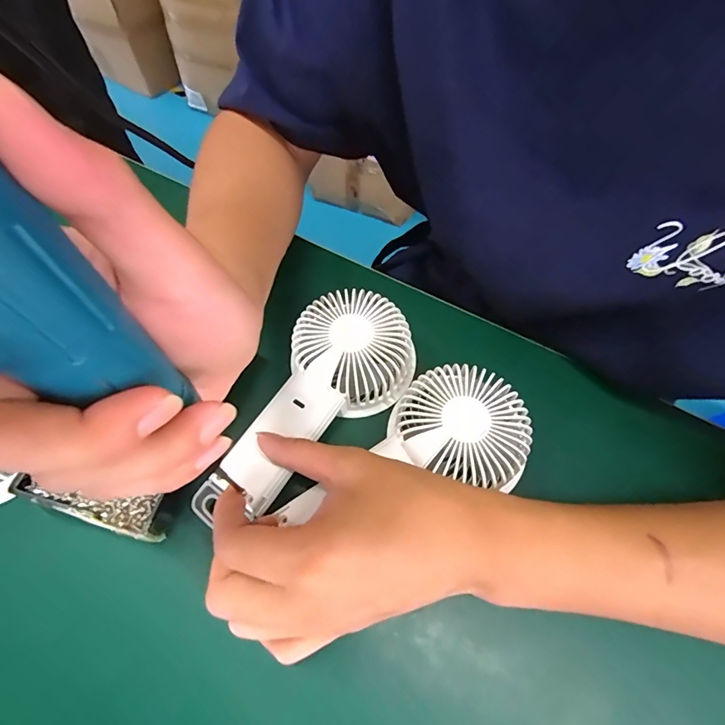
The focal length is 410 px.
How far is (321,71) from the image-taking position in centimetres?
26.9

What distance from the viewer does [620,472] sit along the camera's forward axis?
10.43 inches

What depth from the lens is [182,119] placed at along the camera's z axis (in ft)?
5.807

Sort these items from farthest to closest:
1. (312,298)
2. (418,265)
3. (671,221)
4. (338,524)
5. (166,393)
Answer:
(418,265) > (312,298) > (671,221) > (338,524) > (166,393)

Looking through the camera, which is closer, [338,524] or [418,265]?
[338,524]

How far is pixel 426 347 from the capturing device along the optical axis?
33.0cm

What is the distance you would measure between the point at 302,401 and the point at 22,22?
0.519 m

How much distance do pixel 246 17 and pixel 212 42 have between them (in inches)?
59.98

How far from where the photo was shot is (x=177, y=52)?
4.690ft

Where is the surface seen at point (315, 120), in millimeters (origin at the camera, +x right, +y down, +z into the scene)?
(-34, -174, 296)

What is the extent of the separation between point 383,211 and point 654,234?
4.150 ft

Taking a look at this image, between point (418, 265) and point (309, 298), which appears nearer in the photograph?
point (309, 298)

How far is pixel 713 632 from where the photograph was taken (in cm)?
18.9

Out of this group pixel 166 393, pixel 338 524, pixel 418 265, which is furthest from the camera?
pixel 418 265

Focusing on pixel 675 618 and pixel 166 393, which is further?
pixel 675 618

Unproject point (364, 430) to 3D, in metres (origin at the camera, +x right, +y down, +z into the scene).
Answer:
(0.002, 0.048, 0.287)

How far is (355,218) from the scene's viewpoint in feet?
4.524

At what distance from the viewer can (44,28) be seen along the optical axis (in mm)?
451

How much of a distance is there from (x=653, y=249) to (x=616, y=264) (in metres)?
0.019

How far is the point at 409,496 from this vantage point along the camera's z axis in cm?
19.4

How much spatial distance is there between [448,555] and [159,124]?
80.54 inches

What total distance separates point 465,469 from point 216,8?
5.795 feet

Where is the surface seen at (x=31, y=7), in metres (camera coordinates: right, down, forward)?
(-0.347, -0.373, 0.432)
